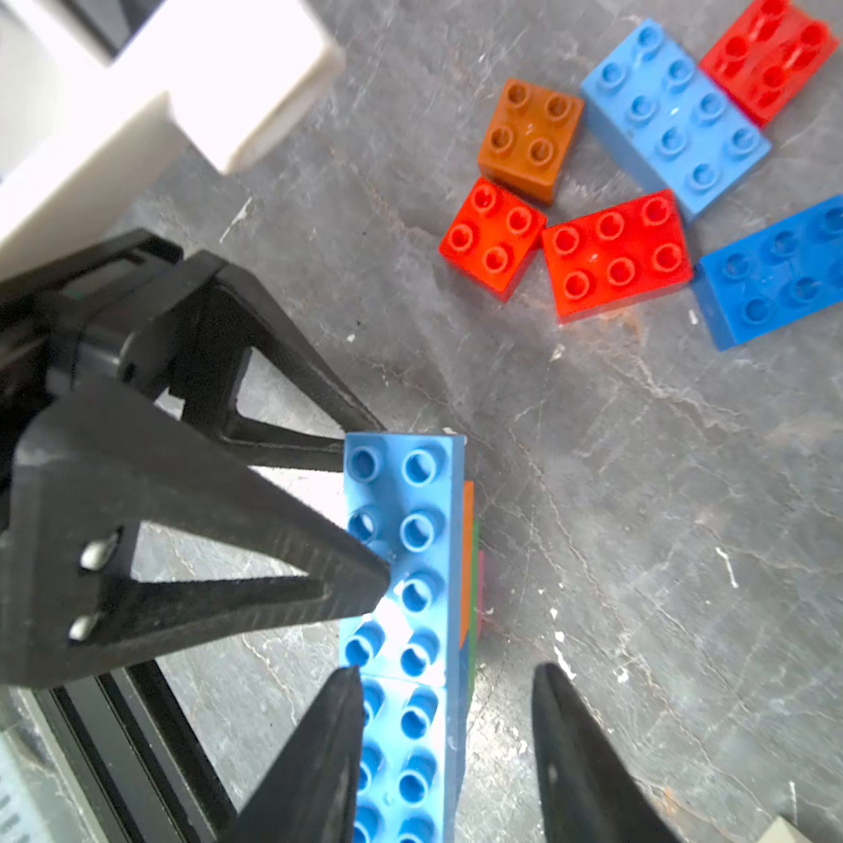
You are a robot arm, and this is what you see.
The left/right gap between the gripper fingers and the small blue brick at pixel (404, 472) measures 1.2 centimeters to the left.
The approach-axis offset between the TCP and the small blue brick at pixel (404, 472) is 4.5 centimeters.
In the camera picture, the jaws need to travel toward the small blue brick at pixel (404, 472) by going up.
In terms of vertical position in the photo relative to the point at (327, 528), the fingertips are further down.
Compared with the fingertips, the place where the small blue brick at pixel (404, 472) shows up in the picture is higher.
